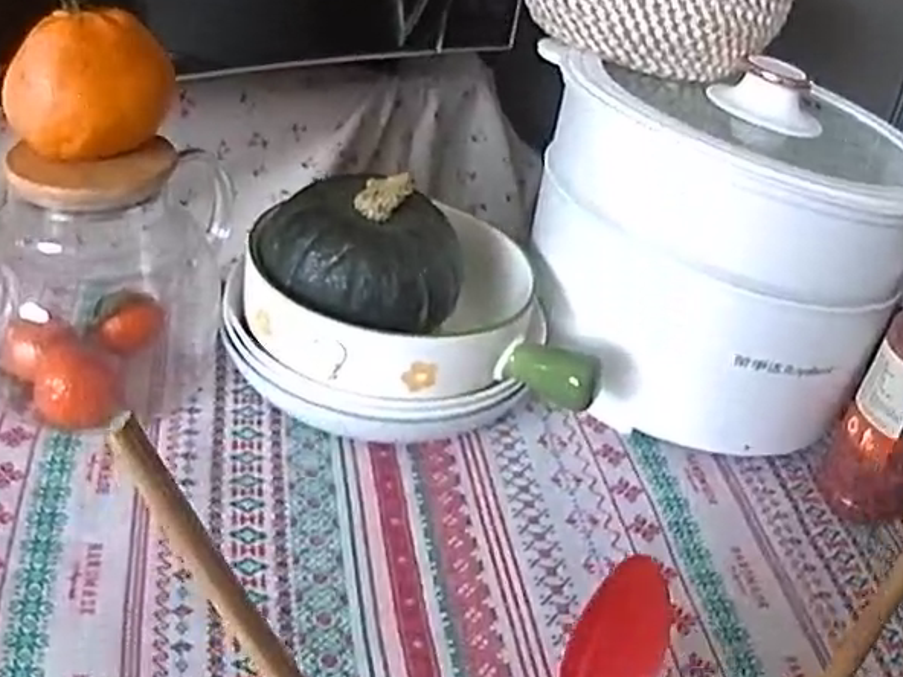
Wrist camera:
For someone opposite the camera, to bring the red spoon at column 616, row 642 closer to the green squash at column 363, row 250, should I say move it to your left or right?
right
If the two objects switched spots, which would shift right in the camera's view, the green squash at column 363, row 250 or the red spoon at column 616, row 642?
the green squash
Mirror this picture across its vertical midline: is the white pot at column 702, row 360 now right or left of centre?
left
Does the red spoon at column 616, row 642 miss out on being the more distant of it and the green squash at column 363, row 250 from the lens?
yes
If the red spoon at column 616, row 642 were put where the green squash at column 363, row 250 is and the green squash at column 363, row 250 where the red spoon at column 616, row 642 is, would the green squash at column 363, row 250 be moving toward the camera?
yes
